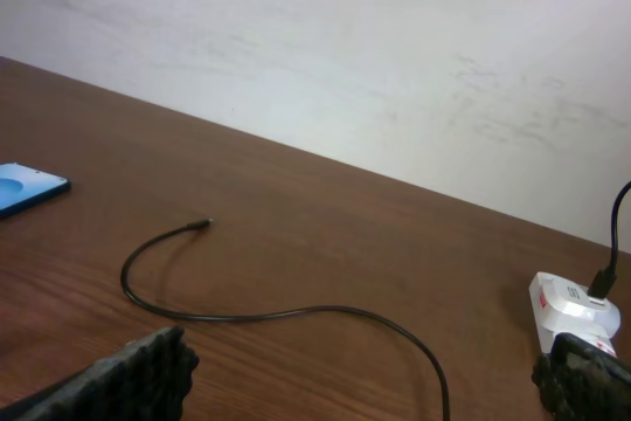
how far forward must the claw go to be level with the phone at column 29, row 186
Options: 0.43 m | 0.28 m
0.28 m
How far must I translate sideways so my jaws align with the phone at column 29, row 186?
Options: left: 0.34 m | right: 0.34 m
left: 0.34 m
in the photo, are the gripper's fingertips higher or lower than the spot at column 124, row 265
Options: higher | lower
lower
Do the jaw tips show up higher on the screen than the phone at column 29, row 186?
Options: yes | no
no
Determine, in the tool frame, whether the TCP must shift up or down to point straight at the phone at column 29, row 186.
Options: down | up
down
